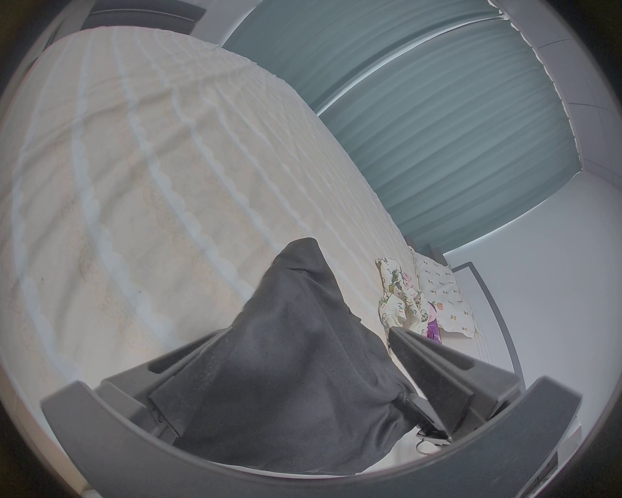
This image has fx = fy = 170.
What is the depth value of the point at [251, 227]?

19.6 cm

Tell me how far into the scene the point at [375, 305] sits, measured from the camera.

34.9 cm

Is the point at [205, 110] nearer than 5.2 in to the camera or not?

No

